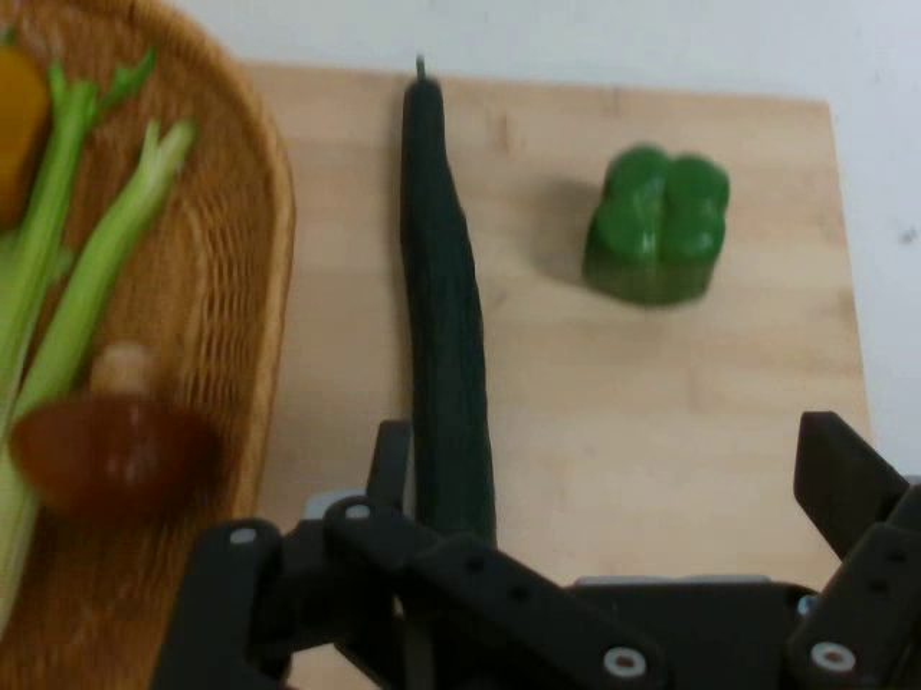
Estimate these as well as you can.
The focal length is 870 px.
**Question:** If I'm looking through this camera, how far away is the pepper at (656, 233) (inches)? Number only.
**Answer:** 15.1

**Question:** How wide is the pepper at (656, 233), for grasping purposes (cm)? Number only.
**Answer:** 5.7

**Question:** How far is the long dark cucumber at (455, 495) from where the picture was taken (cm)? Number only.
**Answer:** 37.9

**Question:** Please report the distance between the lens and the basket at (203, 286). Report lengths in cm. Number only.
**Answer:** 42.0

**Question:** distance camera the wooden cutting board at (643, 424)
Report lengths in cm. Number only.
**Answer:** 43.6

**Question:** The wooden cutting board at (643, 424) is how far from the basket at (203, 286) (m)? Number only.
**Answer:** 0.226

